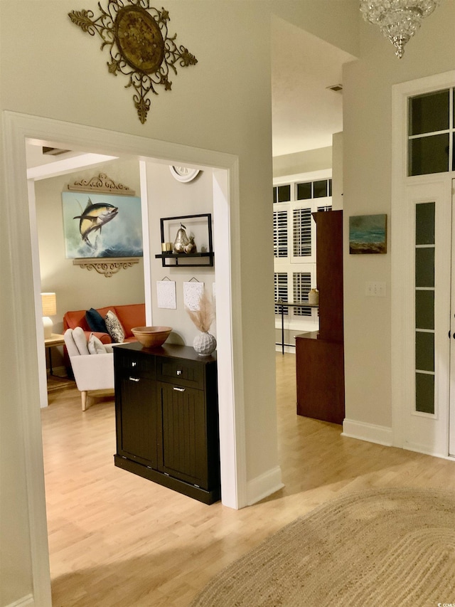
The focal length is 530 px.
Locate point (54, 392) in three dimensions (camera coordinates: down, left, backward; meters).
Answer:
(1.03, 2.00, -6.10)

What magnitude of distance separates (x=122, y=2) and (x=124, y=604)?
278cm

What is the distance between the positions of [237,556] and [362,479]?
1229 millimetres

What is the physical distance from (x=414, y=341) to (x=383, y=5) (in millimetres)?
2534

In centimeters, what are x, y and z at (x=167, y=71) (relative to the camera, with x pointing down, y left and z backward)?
(-120, 31, -273)

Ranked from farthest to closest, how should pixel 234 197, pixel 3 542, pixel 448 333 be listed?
pixel 448 333
pixel 234 197
pixel 3 542

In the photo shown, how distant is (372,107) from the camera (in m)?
4.06

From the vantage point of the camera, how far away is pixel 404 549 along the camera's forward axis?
8.94ft

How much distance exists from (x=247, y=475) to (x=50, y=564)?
1.22 metres

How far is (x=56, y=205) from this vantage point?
690cm

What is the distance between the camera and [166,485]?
3.56 m

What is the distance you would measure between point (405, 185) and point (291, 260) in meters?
4.19

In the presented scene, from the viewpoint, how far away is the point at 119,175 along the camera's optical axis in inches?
299

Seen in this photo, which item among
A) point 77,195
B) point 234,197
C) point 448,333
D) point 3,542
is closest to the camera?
point 3,542

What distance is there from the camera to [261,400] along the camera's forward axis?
11.2 feet

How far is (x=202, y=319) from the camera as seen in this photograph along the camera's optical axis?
3559mm

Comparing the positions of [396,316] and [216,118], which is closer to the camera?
[216,118]

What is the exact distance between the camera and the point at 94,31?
2.39 meters

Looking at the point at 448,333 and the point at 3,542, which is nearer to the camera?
the point at 3,542

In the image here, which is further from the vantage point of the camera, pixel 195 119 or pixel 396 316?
pixel 396 316

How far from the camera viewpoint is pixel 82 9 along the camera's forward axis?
2334 millimetres

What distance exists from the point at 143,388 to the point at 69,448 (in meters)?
1.16

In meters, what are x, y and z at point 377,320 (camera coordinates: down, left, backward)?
(0.13, -1.18, -4.17)
